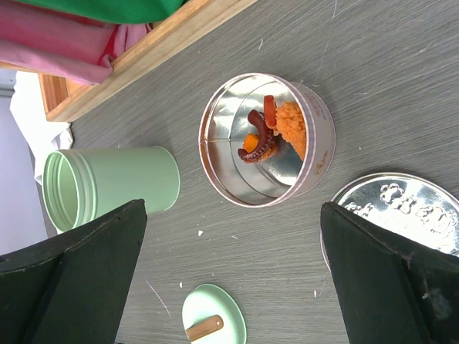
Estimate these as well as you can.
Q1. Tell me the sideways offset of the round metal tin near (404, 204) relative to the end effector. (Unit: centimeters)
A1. right: 15.8 centimetres

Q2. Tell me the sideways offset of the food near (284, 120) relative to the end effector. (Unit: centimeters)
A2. right: 4.9 centimetres

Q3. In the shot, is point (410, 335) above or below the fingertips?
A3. below

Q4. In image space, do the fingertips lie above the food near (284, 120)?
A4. no

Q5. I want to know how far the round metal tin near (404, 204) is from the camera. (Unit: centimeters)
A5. 27.9 centimetres

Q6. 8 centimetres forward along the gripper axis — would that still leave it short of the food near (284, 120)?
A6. yes

